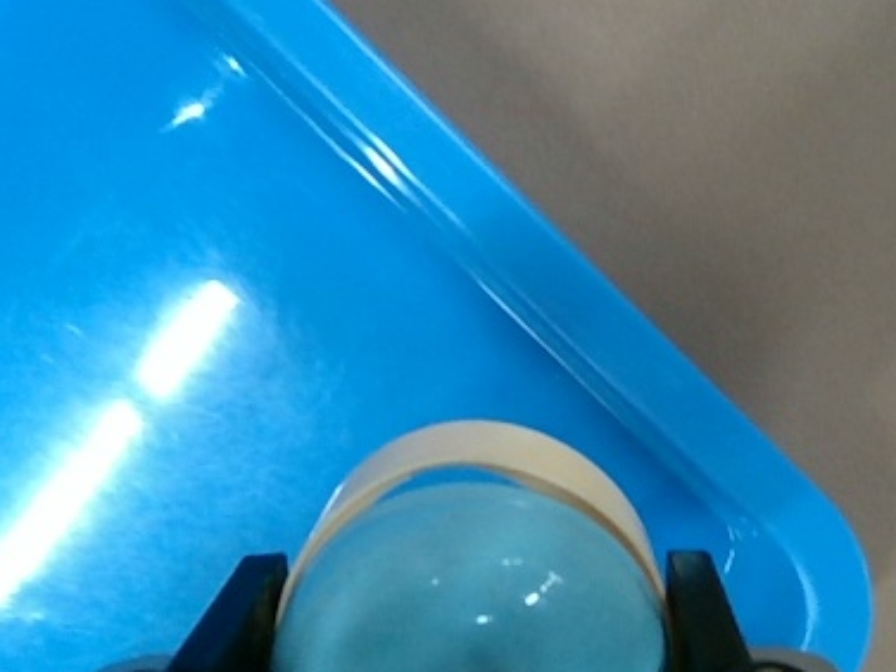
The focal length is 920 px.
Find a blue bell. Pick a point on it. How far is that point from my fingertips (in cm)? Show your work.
Where the fingertips would meet: at (474, 590), depth ≈ 16.4 cm
Blue bell: at (483, 597), depth ≈ 11.8 cm
Ahead = object depth - fingertip depth = 11.8 - 16.4 = -4.6 cm
Right of the fingertips ≈ 0.4 cm
Down from the fingertips ≈ -1.6 cm
Distance = √(ahead² + right² + down²) = √((-4.6)² + 0.4² + (-1.6)²) = 4.9 cm
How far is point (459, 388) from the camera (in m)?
0.212
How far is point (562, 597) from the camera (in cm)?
12.1
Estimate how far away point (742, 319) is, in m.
0.210
